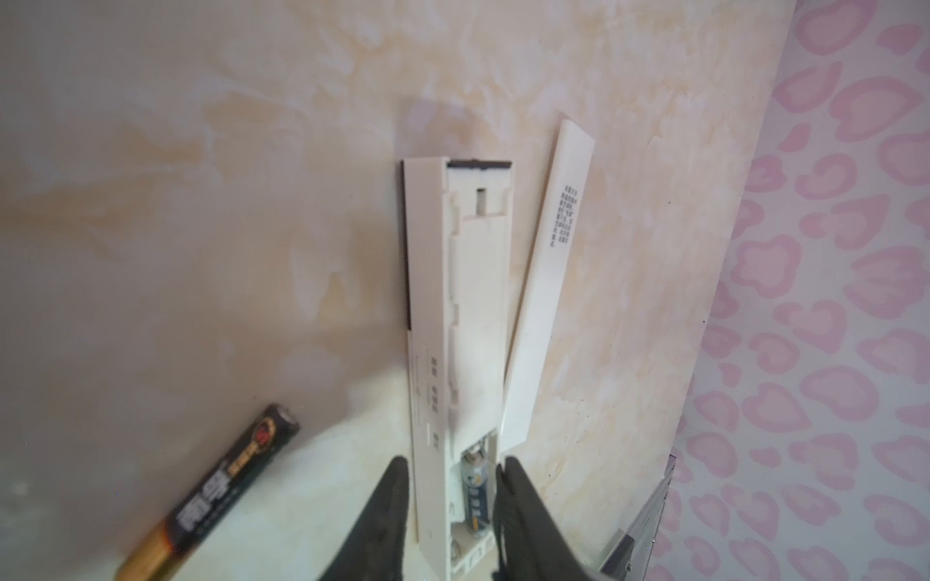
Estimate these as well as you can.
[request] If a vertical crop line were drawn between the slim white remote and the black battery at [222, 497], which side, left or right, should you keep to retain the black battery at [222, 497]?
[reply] Left.
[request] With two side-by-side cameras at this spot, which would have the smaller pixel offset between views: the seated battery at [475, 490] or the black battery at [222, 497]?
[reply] The seated battery.
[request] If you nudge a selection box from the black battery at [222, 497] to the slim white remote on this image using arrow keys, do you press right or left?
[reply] Right.
